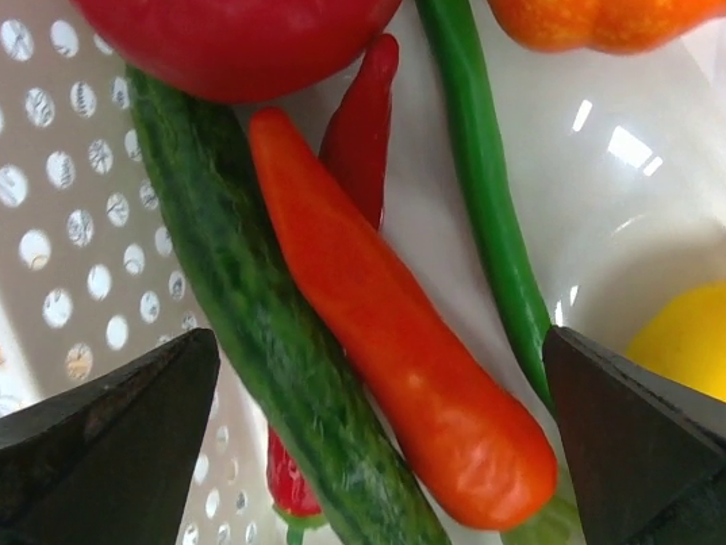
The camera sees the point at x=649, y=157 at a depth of 6.5 inches.
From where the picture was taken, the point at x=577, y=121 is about 6.5 inches away.
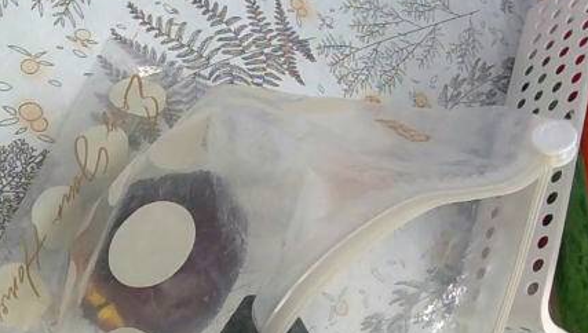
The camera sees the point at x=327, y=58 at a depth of 15.6 inches.
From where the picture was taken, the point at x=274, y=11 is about 15.2 inches away.
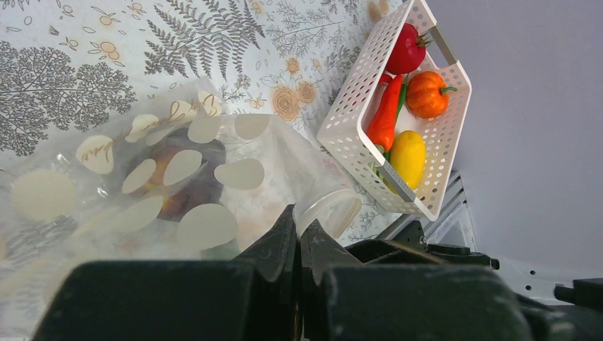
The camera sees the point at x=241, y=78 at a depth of 13.9 inches.
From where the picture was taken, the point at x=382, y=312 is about 1.2 inches away.
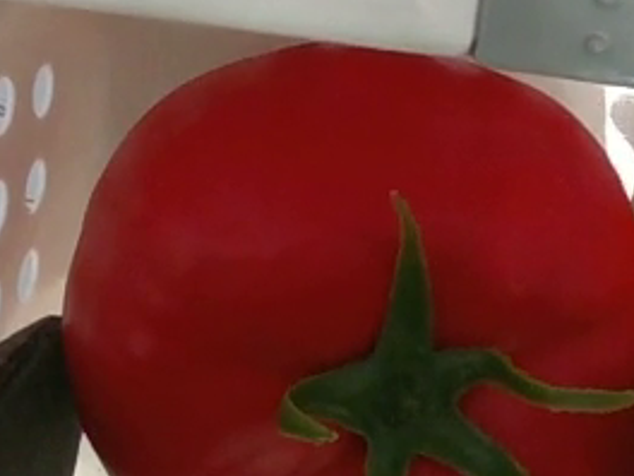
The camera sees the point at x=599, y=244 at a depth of 4.6 inches.
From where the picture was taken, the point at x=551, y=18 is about 3.7 inches away.
